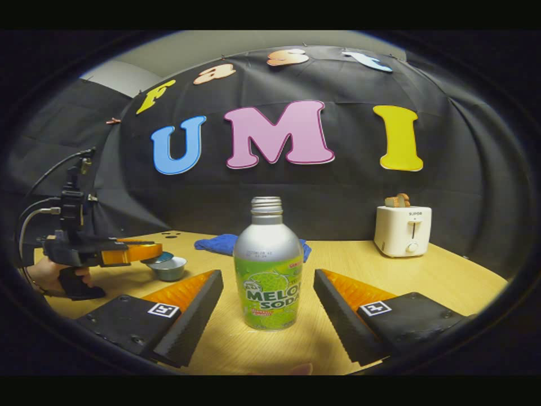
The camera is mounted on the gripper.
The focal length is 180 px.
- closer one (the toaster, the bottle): The bottle
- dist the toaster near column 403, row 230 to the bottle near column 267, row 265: 13 in
